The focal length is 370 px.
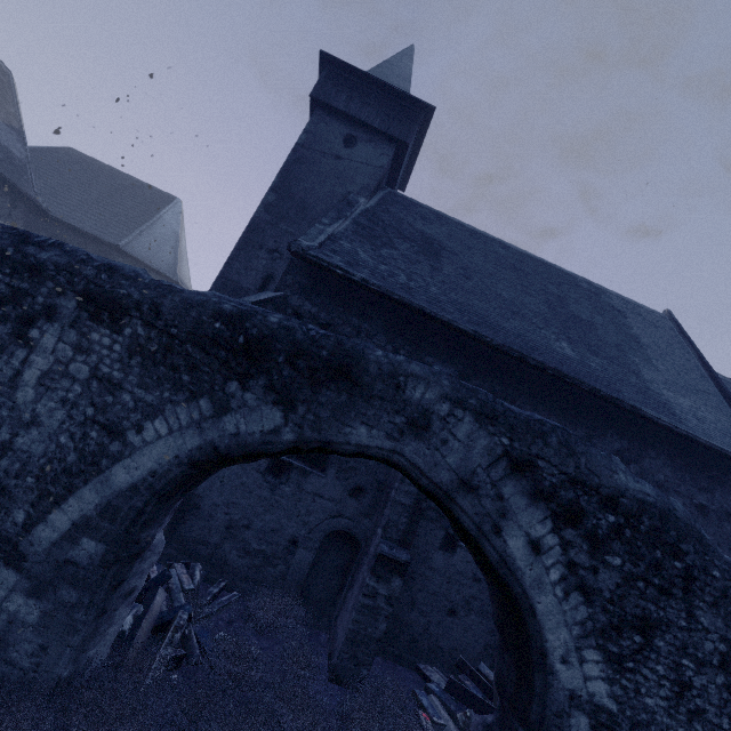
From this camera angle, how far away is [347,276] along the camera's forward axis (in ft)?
27.3

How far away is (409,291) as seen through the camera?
9.26m

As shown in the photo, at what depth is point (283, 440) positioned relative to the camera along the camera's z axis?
13.5 feet

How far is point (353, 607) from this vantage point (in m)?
6.51

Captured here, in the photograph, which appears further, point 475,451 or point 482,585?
point 482,585

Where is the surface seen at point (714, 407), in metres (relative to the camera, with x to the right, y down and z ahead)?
(10.14, 1.21, 10.62)

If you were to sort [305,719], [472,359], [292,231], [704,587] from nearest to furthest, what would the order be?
[704,587]
[305,719]
[472,359]
[292,231]

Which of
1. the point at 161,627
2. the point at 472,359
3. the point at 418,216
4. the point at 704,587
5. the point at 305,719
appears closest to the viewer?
the point at 704,587

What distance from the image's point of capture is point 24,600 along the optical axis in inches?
145

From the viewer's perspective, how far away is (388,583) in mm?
6434

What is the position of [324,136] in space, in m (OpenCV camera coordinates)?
(-1.39, -7.88, 12.57)

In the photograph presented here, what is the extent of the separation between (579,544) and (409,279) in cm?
727

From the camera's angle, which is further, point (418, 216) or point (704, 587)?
point (418, 216)

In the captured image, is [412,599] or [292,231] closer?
[412,599]

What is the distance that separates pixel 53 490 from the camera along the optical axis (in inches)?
153

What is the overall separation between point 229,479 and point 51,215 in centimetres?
1670

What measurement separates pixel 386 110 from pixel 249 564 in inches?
570

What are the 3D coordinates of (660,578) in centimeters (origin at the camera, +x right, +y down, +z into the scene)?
(316, 228, 392)

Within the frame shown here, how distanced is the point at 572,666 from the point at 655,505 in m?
1.91

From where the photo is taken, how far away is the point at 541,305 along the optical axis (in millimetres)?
11523

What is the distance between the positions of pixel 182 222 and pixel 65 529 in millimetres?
20664

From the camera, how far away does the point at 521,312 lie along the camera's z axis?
420 inches

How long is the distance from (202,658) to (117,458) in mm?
3565
